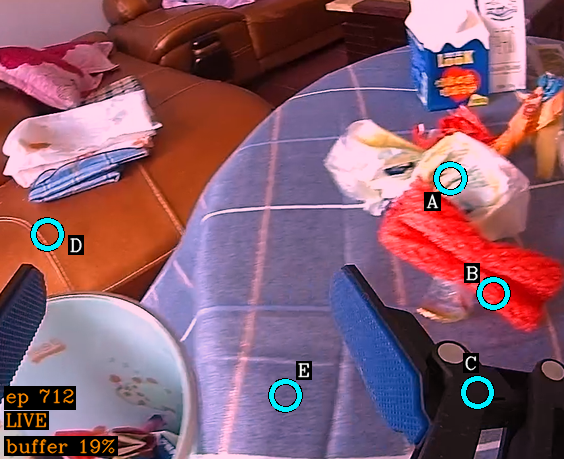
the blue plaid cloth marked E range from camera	194 mm
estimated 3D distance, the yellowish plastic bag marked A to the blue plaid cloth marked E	153 mm
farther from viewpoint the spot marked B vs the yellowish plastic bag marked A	The yellowish plastic bag marked A
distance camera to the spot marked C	69 mm
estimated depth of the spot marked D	734 mm
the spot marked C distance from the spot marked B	144 mm
